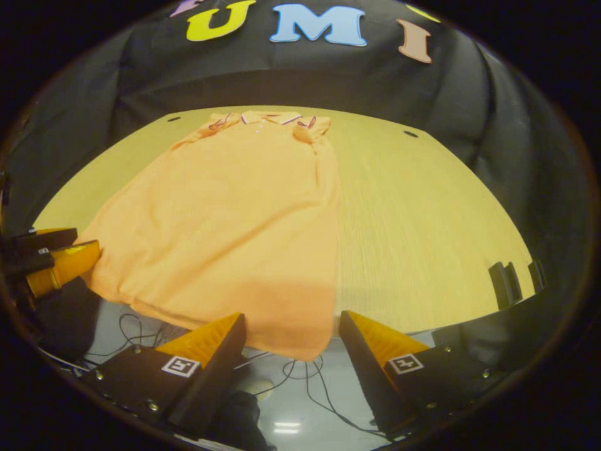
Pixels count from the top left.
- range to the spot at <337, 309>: 14 centimetres
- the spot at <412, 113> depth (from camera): 59 centimetres
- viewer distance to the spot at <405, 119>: 62 centimetres
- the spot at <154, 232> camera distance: 17 centimetres
